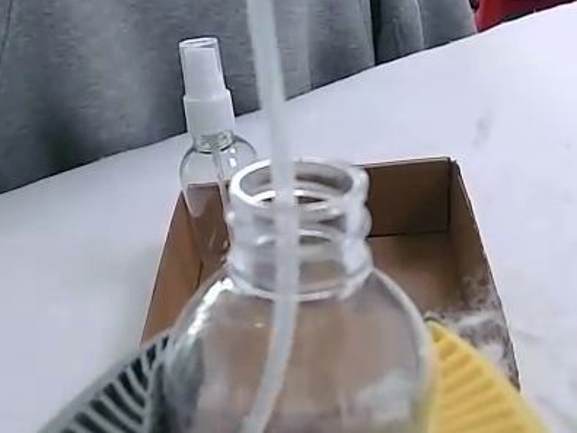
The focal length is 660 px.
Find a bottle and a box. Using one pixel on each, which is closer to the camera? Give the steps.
Bottle: at (351, 350), depth ≈ 11.8 cm
Box: at (413, 226), depth ≈ 40.7 cm
Comparison: 11.8 < 40.7
Closer: bottle
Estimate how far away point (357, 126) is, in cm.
48.9
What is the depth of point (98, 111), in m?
0.518
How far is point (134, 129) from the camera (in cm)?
53.5
